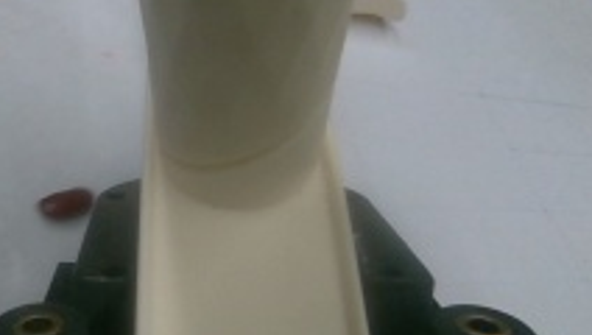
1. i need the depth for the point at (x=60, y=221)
15.4 cm
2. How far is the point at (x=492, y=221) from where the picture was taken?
23.6 cm
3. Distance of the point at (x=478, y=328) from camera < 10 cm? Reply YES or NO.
YES
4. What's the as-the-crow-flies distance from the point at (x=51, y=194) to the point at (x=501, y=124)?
19.6 cm
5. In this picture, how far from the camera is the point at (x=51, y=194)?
15.7 cm
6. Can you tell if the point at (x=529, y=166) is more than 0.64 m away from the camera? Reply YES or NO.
NO
